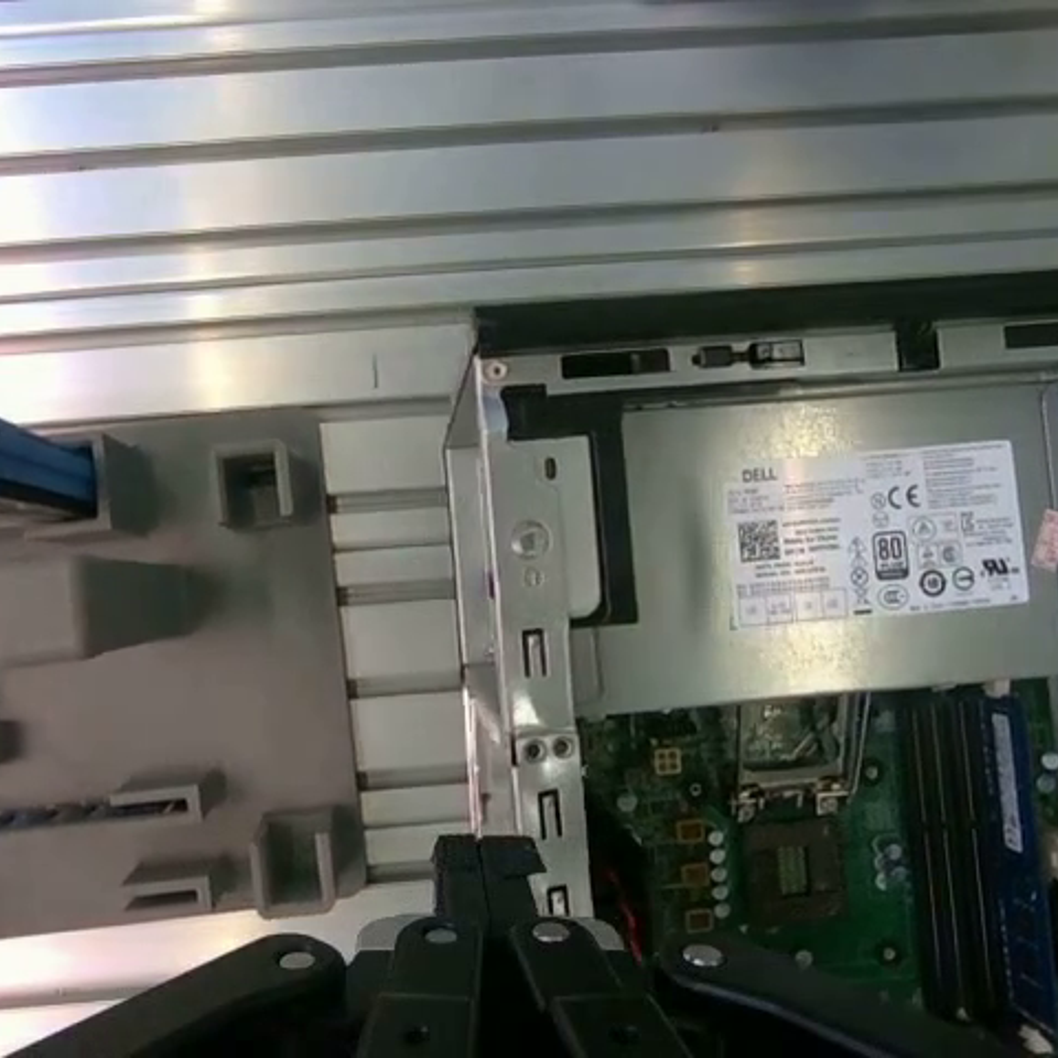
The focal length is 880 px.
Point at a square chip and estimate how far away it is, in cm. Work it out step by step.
Pixel: (794, 876)
Endpoints: (790, 822), (797, 919)
Span in pixels = sqrt((797 - 790)^2 + (919 - 822)^2) = 97 px
Real span ≈ 4.0 cm
Depth = focal length * real span / span in pixels = 880 * 4.0 / 97 = 36.3 cm
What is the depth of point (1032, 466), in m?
0.224
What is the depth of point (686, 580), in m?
0.221
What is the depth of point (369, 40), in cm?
38.6
